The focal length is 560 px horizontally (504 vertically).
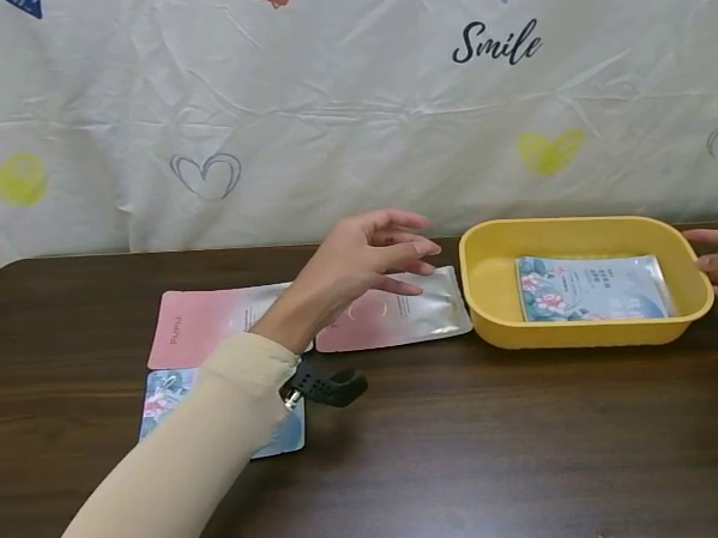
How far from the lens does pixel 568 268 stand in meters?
0.62

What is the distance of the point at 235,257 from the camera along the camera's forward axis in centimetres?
74.7

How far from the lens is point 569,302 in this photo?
0.59 metres

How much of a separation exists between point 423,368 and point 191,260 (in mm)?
342

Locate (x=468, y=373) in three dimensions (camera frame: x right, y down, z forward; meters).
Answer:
(0.112, 0.118, 0.567)

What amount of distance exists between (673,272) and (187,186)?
0.55 metres

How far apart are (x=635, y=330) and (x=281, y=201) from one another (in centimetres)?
42.2

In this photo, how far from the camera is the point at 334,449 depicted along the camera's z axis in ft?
1.67

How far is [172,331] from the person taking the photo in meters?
0.63

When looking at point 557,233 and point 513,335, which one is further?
point 557,233

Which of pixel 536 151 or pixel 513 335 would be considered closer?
pixel 513 335

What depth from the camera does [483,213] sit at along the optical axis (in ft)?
2.34

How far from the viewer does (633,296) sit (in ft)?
1.91

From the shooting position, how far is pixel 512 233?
667mm

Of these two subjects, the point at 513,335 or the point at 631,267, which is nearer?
the point at 513,335

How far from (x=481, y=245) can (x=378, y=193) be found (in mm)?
141

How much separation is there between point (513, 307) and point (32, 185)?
0.57 meters

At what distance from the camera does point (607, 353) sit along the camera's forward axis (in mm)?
564

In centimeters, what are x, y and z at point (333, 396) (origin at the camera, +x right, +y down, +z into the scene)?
(-1.9, 11.1, 44.4)

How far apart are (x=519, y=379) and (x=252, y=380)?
0.28 m

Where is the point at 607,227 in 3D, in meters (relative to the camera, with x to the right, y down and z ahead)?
(0.294, -0.054, 0.638)
